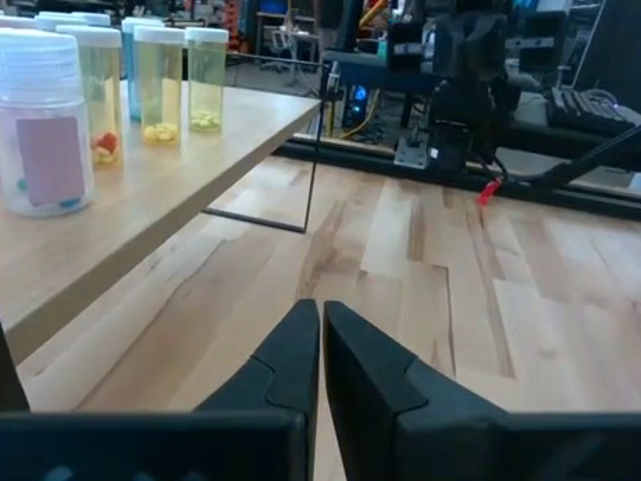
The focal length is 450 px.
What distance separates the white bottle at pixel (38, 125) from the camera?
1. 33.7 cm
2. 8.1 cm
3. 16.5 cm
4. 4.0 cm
3
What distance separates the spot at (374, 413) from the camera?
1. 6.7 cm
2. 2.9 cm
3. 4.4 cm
1
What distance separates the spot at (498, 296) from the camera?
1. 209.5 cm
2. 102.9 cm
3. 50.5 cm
3
